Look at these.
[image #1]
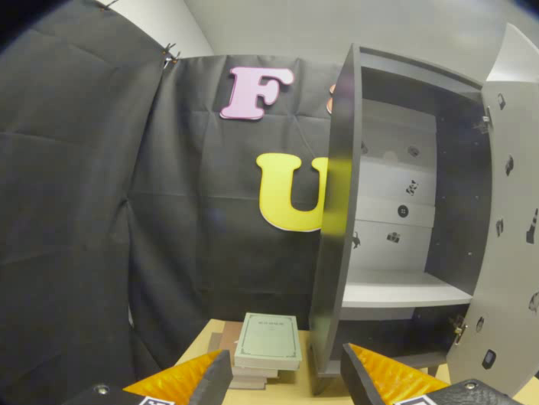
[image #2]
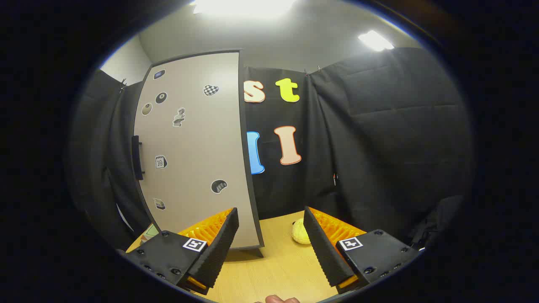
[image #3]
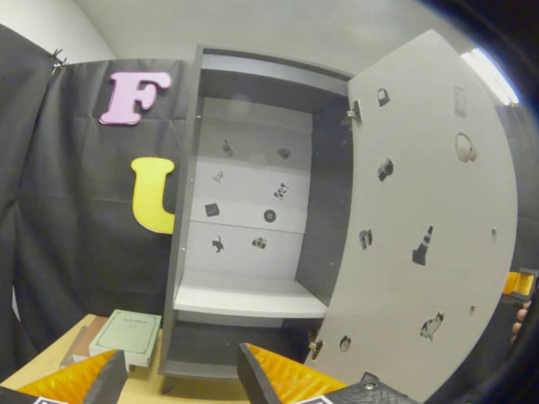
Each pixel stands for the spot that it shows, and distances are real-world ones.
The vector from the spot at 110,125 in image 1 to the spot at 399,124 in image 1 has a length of 114 cm.
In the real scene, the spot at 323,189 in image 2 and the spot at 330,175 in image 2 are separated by 13 cm, point to point.
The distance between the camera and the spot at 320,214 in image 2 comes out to 12 cm.
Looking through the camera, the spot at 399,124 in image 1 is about 77 cm away.
